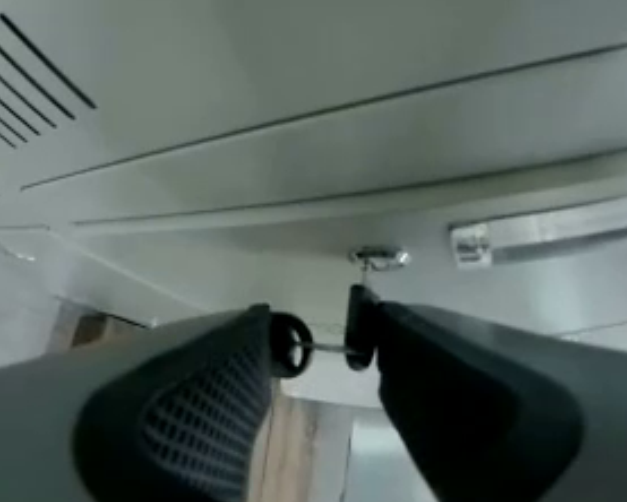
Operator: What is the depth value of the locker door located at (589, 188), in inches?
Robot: roughly 3 inches
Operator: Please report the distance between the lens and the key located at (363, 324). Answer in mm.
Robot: roughly 111 millimeters
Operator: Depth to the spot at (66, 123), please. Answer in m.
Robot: roughly 0.08 meters
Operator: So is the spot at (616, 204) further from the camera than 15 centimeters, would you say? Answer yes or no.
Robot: no
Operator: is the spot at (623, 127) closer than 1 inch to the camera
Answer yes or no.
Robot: no
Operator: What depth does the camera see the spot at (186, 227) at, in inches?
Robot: roughly 5 inches
